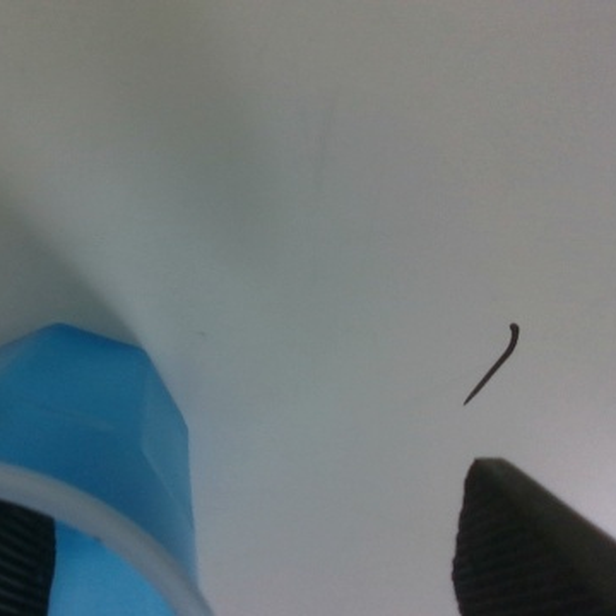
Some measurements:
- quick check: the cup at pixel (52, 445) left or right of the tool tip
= left
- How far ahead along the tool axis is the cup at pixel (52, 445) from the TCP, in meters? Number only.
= 0.021
